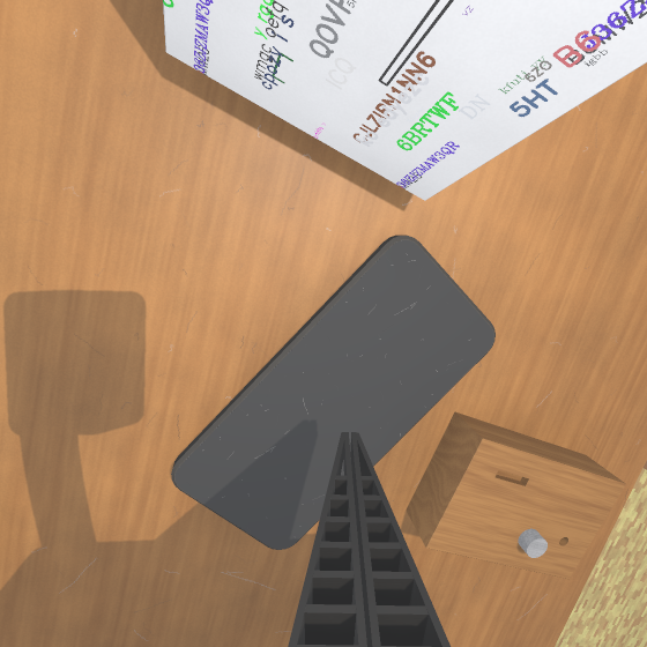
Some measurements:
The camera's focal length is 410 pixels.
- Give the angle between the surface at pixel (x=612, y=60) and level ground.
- roughly 70 degrees
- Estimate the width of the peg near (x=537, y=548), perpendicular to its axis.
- roughly 1.1 cm
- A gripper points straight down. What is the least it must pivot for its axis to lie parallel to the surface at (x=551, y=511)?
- roughly 90 degrees
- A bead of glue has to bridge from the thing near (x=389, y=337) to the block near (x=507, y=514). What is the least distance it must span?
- roughly 1.6 cm
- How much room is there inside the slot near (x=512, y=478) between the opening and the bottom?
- roughly 0.4 cm
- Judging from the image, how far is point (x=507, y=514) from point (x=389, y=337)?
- roughly 10.8 cm
